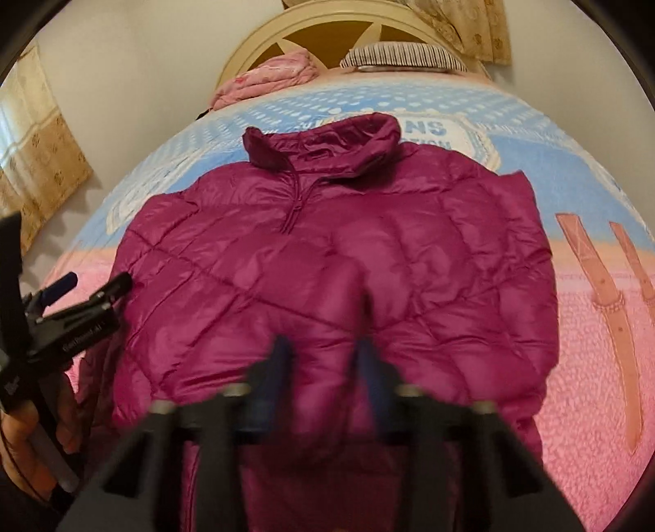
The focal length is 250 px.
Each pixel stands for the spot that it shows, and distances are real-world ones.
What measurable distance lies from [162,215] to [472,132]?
1.542 ft

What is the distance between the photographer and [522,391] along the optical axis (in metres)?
0.091

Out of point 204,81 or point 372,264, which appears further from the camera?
point 204,81

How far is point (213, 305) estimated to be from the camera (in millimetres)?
135

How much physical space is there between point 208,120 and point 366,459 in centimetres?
119.7

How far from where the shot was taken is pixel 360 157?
20.9 cm

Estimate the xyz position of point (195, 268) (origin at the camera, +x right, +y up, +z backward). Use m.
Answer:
(-0.088, 0.008, -0.163)

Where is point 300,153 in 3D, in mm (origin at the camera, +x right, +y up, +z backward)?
(-27, 170, -312)

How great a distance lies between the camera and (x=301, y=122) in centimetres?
45.2

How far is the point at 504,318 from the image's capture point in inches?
4.67

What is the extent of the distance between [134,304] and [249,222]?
119mm

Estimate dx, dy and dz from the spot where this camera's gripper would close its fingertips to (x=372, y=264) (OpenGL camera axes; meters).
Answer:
(0.030, 0.046, -0.022)

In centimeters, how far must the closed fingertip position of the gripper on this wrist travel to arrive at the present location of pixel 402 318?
4.9

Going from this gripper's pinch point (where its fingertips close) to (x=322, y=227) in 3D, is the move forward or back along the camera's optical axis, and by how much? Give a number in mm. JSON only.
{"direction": "forward", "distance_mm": 57}

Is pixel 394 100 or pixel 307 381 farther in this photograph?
pixel 394 100

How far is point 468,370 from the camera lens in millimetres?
105

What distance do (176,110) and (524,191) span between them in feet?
7.718

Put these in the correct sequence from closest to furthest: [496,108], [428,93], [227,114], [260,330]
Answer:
[260,330], [496,108], [428,93], [227,114]

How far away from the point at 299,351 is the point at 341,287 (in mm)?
38

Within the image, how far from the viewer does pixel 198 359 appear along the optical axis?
0.378 ft

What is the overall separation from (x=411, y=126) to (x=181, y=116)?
6.869ft

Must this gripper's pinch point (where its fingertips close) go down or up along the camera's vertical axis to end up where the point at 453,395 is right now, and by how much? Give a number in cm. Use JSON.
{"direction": "down", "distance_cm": 1.9}

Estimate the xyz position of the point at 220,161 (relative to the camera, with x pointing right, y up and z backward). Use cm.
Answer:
(-18.5, 22.1, -40.8)

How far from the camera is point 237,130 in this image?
55.1 cm

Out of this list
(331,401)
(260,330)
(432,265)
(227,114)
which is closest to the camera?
(331,401)

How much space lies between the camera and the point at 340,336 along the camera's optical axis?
11.3 cm

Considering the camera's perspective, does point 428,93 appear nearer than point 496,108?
No
